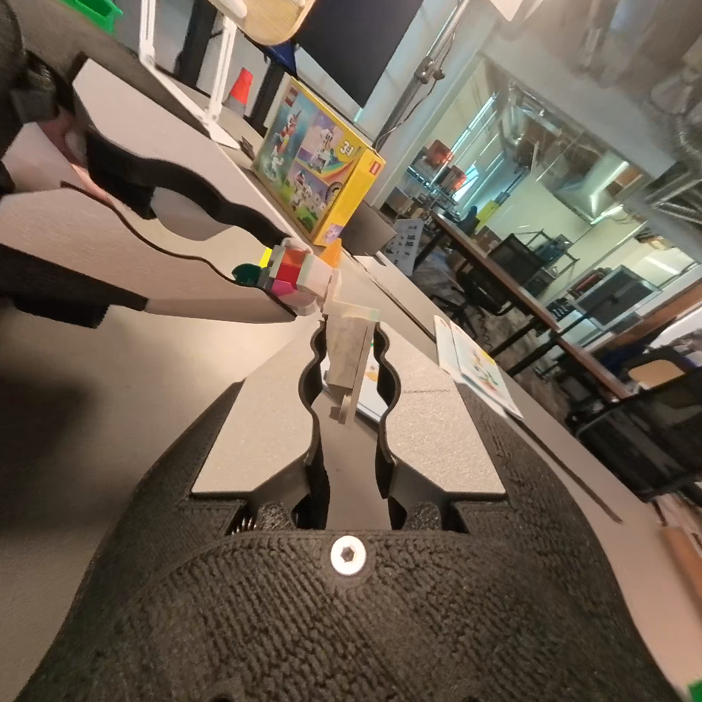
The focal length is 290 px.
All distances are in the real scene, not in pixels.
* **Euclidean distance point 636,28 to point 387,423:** 4.589 m.
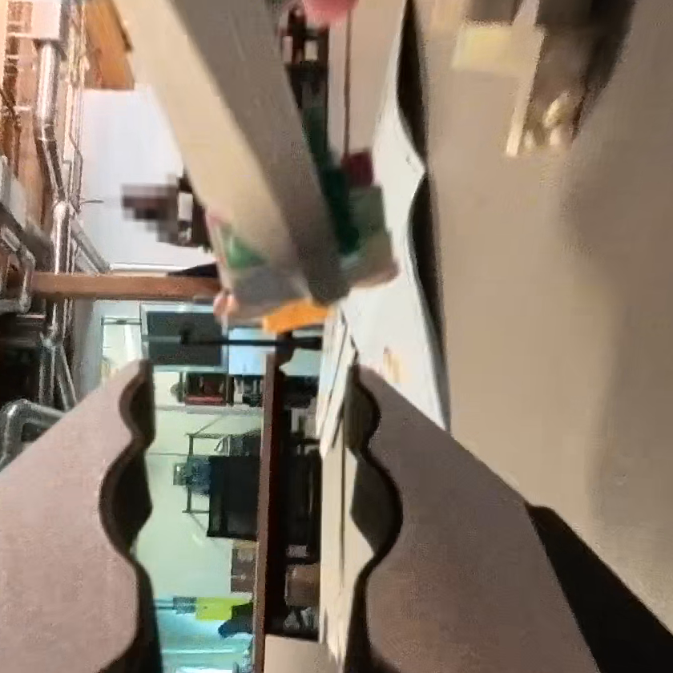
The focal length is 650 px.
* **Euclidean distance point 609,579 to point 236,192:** 0.071 m.
